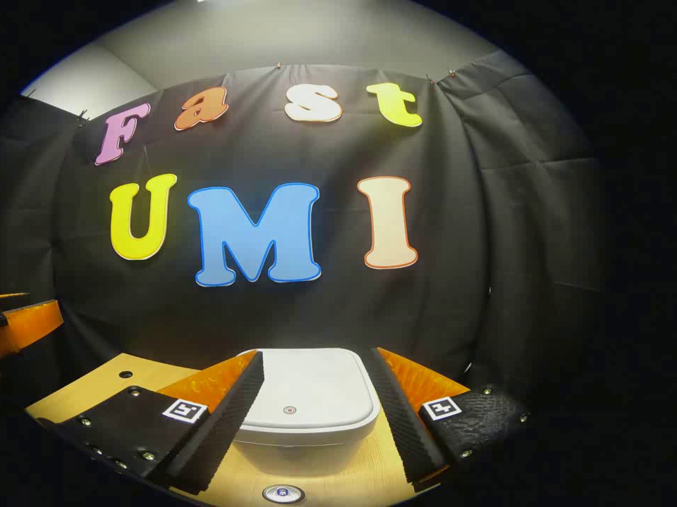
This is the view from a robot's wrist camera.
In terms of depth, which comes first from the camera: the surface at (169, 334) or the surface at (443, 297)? the surface at (169, 334)
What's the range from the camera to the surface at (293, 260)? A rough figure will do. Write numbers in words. twenty-three inches
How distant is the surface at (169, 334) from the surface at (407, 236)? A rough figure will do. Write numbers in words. thirty-three inches
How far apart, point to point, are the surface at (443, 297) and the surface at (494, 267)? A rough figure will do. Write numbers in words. nine inches
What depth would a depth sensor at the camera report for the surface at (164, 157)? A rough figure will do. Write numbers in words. twenty inches
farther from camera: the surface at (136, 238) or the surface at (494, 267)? the surface at (494, 267)
